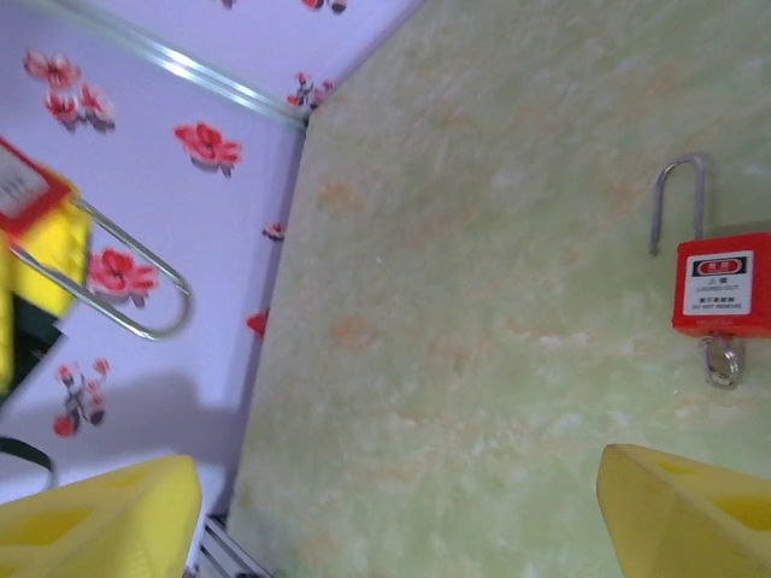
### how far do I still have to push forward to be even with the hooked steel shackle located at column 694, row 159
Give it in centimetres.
19.7cm.

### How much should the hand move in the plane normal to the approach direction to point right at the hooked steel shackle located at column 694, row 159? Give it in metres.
Right: 0.169m, then up: 0.030m.

